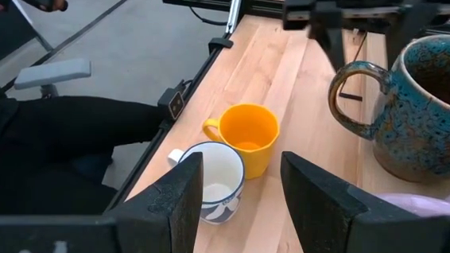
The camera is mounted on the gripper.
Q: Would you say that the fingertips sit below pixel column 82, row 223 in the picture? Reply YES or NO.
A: NO
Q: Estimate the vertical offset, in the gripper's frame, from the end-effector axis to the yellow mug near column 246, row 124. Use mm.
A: Down: 102 mm
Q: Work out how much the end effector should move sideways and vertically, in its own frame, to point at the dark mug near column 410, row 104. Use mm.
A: Right: 180 mm, then down: 22 mm
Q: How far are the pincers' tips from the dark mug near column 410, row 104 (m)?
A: Roughly 0.235 m
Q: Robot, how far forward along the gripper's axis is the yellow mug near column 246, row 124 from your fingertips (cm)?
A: Roughly 29.1 cm
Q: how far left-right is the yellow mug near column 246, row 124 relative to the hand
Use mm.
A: Right: 31 mm
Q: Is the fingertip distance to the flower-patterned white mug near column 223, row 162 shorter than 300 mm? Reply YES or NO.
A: YES
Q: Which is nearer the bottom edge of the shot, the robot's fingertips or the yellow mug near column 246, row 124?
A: The robot's fingertips
